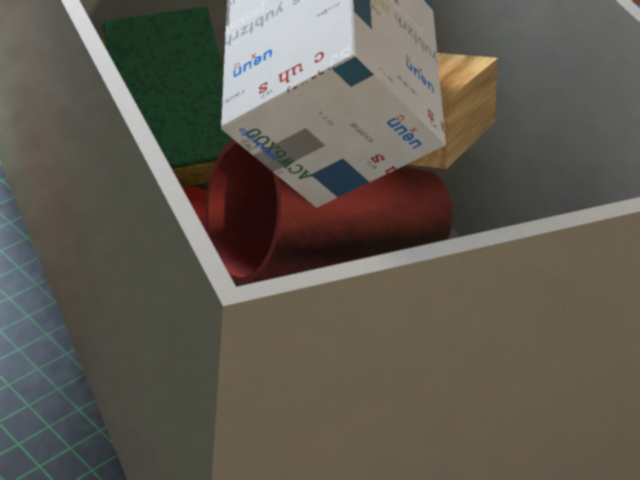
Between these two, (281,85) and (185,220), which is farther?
(281,85)

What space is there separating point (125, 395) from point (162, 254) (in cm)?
13.9

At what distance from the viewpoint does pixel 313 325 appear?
460 mm

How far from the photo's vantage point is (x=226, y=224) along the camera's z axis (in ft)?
2.064

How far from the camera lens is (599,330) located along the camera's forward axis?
53.8 cm

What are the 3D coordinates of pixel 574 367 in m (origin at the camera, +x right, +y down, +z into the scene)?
(0.108, 0.054, 0.548)

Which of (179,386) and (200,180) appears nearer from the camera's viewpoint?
(179,386)

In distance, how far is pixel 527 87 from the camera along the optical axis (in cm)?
70.8

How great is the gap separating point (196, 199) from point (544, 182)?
192 mm

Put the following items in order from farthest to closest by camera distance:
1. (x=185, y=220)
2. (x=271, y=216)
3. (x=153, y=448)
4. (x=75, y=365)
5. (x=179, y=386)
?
1. (x=75, y=365)
2. (x=271, y=216)
3. (x=153, y=448)
4. (x=179, y=386)
5. (x=185, y=220)

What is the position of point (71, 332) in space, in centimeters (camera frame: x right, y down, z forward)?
(-13.7, 5.1, 71.4)

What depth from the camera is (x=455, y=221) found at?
32.16 inches

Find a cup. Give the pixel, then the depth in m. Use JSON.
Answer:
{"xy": [311, 229], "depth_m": 0.584}

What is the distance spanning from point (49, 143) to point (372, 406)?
0.825 feet

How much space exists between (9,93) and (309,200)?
25.1 cm

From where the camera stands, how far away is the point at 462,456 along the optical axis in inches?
21.94

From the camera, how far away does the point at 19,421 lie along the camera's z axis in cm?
67.2

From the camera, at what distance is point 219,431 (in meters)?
0.477
